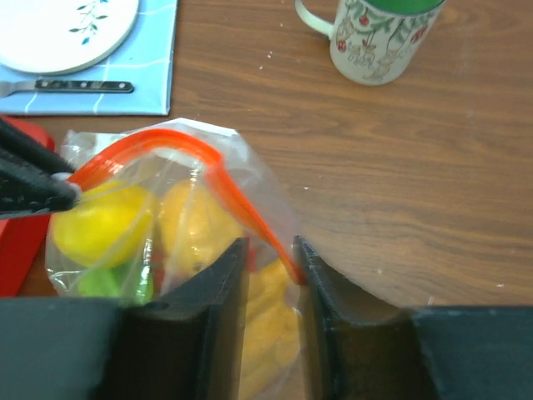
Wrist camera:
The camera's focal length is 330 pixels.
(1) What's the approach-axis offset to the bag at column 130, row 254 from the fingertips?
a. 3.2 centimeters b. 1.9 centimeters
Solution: a. 3.2 centimeters
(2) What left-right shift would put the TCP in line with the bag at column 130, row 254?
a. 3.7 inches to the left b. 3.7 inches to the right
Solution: a. 3.7 inches to the left
